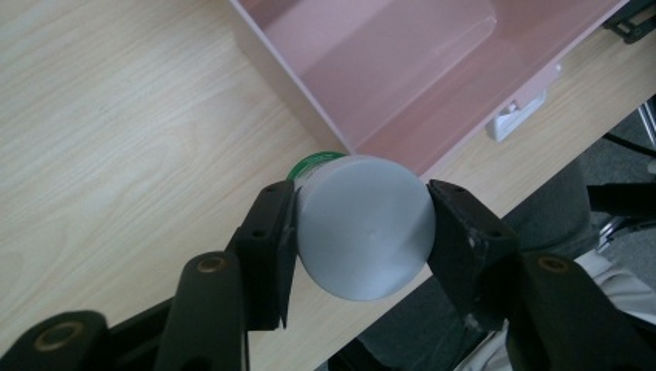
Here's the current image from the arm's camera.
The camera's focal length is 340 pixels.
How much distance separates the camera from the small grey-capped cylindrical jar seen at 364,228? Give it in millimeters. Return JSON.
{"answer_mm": 89}
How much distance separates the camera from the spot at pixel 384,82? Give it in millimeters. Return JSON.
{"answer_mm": 297}
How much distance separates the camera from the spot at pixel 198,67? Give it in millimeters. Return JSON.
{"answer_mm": 264}
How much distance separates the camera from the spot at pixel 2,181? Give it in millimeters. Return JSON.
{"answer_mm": 247}
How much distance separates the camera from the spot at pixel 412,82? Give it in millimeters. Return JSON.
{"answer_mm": 304}
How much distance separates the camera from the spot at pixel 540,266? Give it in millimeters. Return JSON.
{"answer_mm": 66}
